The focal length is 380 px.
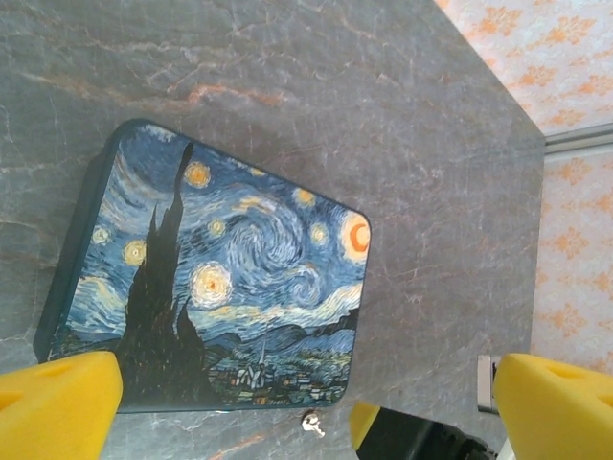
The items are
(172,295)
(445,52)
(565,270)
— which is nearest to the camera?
(172,295)

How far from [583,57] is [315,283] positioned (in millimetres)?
579

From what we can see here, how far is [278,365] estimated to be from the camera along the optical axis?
0.695 ft

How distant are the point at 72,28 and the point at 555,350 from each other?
0.80 metres

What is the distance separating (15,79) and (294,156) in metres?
0.19

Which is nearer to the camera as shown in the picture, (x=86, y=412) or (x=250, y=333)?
(x=86, y=412)

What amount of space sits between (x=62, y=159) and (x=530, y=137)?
2.343ft

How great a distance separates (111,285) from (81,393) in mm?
87

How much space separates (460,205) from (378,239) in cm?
17.4

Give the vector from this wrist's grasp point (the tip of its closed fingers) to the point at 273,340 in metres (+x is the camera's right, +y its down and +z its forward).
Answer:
(-0.017, 0.027, 0.117)

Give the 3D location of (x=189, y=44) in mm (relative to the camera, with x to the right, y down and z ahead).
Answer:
(-79, -131, 263)

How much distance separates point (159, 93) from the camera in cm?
24.9

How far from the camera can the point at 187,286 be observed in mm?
180

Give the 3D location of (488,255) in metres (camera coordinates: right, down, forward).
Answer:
(0.269, 0.035, 0.541)

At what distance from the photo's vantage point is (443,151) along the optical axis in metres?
0.47

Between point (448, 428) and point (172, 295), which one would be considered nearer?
point (172, 295)

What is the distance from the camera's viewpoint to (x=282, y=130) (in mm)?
313

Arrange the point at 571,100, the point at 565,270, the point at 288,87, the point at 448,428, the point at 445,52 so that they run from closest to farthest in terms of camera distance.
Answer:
the point at 448,428, the point at 288,87, the point at 445,52, the point at 571,100, the point at 565,270

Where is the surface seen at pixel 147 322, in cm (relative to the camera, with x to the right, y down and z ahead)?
(-6.9, 4.1, 16.8)

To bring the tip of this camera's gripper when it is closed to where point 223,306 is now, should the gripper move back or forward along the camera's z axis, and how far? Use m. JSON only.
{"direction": "forward", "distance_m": 0.098}

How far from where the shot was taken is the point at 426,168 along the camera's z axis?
1.469 ft

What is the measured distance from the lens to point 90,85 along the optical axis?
0.731ft

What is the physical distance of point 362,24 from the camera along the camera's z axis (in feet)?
1.25

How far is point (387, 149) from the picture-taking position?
401 mm

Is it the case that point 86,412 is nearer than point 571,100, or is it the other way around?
point 86,412

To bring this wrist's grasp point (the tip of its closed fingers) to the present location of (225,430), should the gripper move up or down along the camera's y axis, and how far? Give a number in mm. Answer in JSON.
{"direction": "down", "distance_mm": 111}

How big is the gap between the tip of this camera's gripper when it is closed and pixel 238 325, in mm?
109
